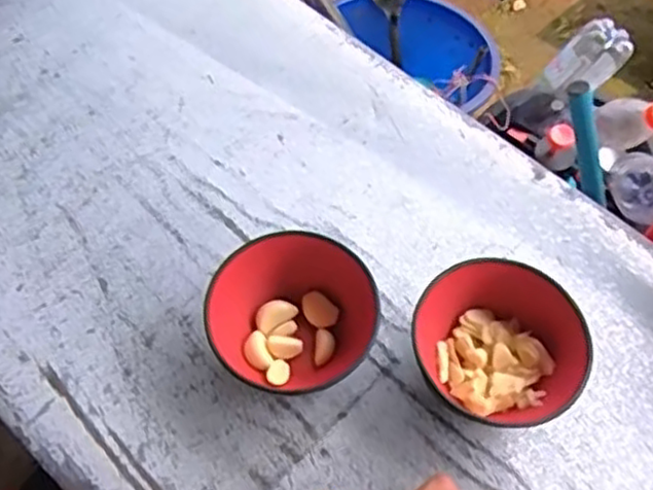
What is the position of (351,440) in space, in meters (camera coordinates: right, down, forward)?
(0.016, 0.128, 0.474)

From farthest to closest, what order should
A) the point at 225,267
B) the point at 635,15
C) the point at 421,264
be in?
the point at 635,15, the point at 421,264, the point at 225,267

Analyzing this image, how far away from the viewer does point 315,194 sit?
0.562 m

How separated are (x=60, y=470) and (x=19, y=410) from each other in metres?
0.052

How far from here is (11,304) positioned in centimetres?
51.2

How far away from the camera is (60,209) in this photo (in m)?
0.553

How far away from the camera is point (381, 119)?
59.2 cm

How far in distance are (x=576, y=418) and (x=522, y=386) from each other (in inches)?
1.74

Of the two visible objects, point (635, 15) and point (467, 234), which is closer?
point (467, 234)

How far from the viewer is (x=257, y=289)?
0.487 meters

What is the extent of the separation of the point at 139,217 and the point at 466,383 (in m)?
0.270

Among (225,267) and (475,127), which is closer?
(225,267)

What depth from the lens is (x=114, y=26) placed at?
638 millimetres

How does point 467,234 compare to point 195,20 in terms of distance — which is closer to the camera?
point 467,234

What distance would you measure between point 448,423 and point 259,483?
12.9cm

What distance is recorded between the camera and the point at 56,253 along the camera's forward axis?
53.3 centimetres

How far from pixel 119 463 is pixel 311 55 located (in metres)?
0.361

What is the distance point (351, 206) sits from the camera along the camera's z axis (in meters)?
0.558

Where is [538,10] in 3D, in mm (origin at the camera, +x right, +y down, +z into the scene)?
(546, -603, 1873)

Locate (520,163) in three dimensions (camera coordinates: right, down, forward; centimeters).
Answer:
(15.1, -6.4, 56.5)

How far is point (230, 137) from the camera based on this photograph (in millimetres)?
587

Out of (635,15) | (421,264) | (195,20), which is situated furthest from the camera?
(635,15)

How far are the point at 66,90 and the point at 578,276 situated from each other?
441mm
